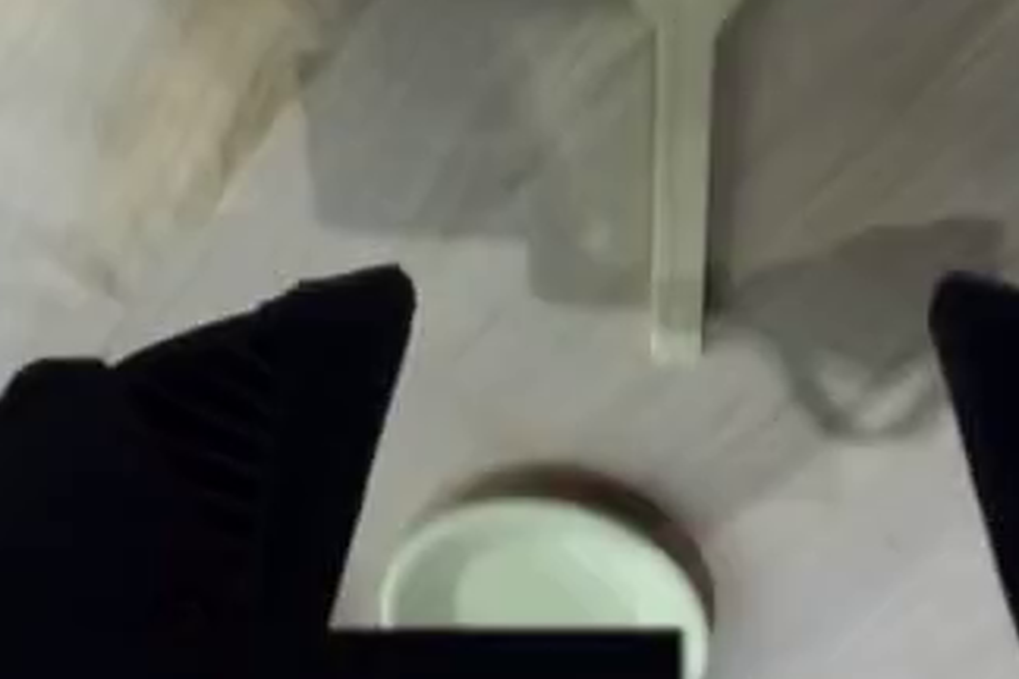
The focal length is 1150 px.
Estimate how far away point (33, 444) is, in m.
0.153
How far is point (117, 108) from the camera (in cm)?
24.0
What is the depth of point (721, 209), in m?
0.238
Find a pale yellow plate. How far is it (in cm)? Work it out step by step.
Pixel: (514, 564)
Opposite edges: (399, 548), (707, 612)
Span in the image = √((707 − 399)² + (612 − 548)²) = 315 px
Real span ≈ 7.4 cm
Distance from the camera = focal length × real span ÷ span in the image = 1150 × 7.4 ÷ 315 = 27.0 cm
